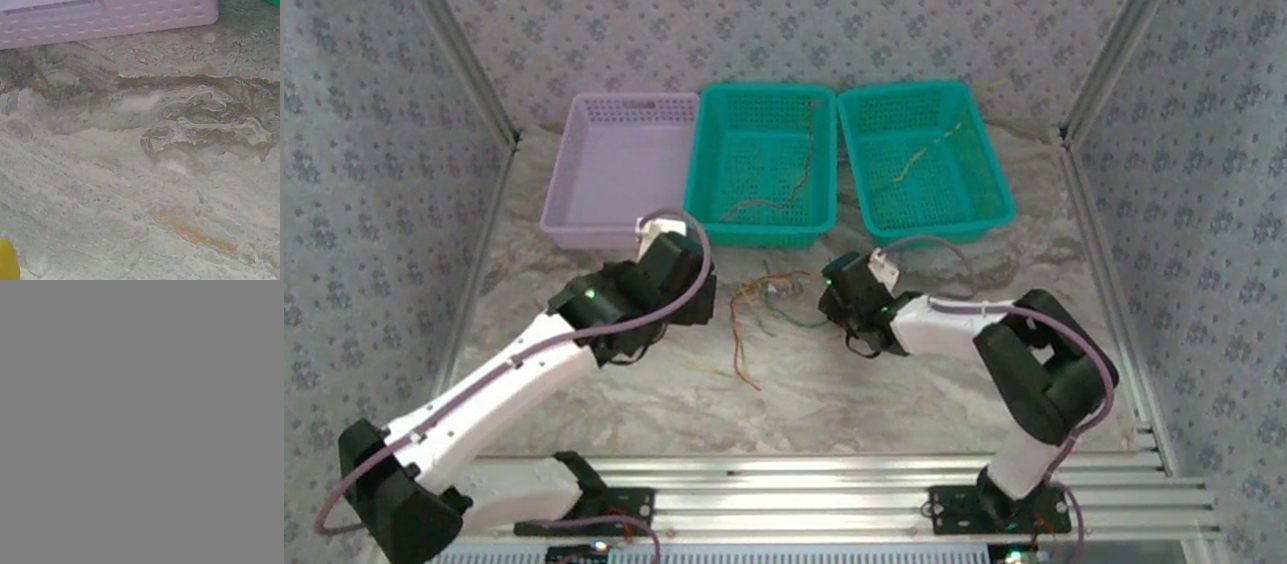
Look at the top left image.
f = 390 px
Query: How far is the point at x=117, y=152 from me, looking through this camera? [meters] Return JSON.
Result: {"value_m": 0.329}
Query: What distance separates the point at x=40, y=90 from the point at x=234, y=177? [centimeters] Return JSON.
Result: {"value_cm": 19.2}
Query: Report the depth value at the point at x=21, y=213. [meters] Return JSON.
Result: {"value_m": 0.343}
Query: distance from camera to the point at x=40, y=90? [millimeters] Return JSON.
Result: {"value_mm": 368}
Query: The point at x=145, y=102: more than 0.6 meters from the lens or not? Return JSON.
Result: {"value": false}
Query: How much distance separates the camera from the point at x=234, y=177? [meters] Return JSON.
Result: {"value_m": 0.293}
